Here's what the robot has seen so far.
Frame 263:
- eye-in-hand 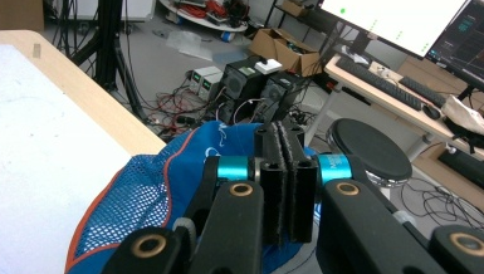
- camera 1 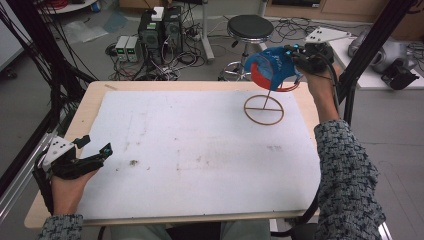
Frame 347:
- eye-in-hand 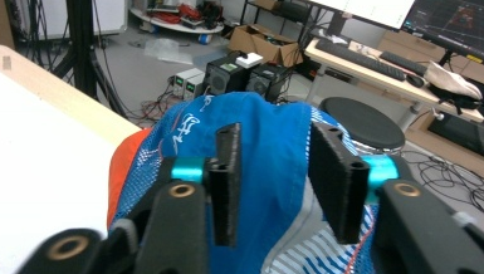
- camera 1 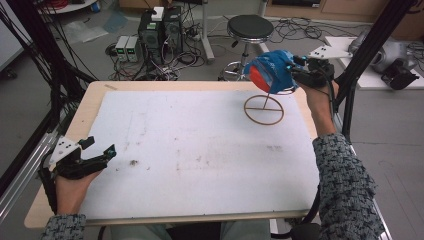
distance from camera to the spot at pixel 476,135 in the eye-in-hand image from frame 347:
206 cm.
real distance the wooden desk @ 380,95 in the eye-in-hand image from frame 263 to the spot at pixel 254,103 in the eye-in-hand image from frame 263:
77 cm.
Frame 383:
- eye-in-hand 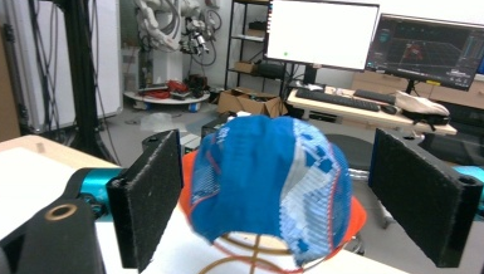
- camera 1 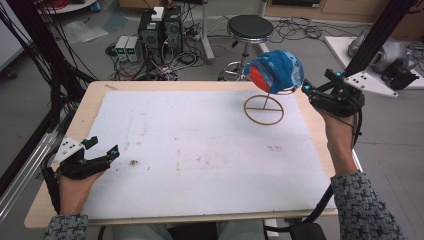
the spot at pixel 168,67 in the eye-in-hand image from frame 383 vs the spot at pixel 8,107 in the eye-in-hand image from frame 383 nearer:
The spot at pixel 8,107 in the eye-in-hand image from frame 383.
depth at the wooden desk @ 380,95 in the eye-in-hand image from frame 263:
120 cm.
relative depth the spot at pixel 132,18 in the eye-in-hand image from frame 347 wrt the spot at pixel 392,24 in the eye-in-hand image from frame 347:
146 cm.
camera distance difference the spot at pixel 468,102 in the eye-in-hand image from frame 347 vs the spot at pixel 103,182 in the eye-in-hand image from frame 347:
75 cm.
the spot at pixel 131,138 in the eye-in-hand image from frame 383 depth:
231 cm.
